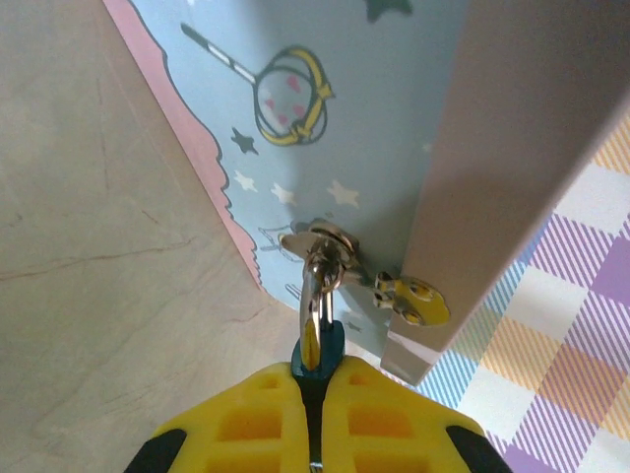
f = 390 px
How far back from the lens is the hasp located at (320, 241)? Tell me briefly. Answer: 7.9 centimeters.
What's the spacing between the jaw tips and the tin located at (384, 118)? Tell me briefly. Answer: 6.8 centimeters away.
how much sideways and how much vertical for the gripper to target the hasp located at (320, 241)
Tell me briefly. Answer: It needs 0.1 centimeters right and 3.7 centimeters up.
